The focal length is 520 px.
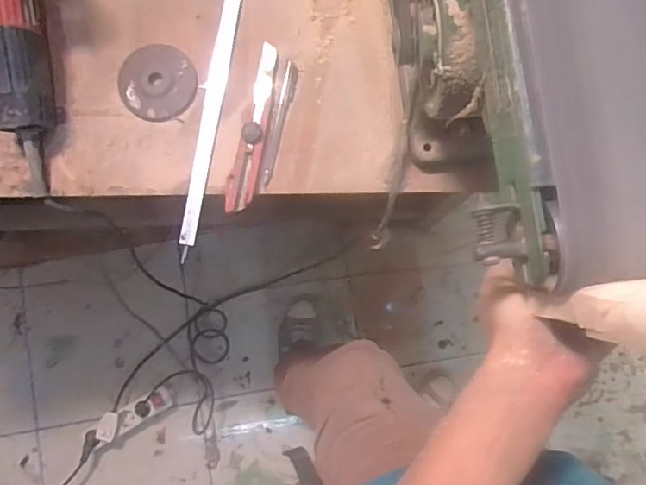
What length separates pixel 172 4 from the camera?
606 mm

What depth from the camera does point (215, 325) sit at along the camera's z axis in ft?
4.09

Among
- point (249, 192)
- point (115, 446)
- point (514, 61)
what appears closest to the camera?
point (514, 61)

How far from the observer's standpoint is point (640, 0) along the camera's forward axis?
0.31m

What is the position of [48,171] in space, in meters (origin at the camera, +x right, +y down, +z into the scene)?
(-0.305, -0.079, 0.584)

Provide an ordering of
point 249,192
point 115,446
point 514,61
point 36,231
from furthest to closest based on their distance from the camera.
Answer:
point 36,231 > point 115,446 > point 249,192 > point 514,61

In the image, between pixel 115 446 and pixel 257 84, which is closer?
pixel 257 84

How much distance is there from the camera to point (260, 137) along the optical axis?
58.2 centimetres

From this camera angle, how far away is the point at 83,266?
50.47 inches

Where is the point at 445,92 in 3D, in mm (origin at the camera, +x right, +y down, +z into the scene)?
(104, -127, 441)

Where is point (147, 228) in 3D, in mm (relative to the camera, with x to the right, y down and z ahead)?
(-433, -35, 1296)

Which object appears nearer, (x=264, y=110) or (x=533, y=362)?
(x=533, y=362)

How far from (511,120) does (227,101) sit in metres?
0.36

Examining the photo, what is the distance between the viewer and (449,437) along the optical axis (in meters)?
0.35

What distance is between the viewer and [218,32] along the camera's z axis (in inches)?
23.56

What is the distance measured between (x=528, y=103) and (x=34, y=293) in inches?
51.44

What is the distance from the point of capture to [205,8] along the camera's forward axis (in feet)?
1.97

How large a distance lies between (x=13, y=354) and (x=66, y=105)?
0.92m

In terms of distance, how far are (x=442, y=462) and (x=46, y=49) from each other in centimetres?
57.7

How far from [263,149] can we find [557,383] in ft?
1.25

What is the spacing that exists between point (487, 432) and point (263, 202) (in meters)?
0.96

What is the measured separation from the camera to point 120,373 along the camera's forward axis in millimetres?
1240

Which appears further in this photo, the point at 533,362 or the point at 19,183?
the point at 19,183
